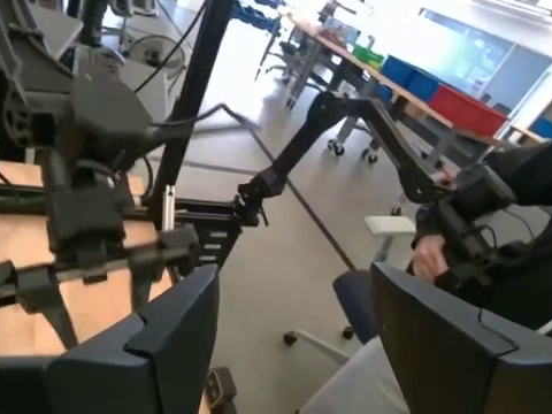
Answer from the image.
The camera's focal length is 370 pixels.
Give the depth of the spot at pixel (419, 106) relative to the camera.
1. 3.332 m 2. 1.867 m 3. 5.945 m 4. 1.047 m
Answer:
1
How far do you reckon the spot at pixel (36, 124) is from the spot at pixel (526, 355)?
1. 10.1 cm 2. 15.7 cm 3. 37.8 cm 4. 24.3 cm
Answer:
3
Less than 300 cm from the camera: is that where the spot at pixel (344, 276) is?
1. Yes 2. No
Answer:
1
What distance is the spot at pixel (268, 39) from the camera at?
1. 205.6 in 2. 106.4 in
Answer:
1
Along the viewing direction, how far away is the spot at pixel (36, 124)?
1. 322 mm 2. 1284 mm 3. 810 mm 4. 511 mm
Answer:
1
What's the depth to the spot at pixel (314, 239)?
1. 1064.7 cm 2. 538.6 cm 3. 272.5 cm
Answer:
3
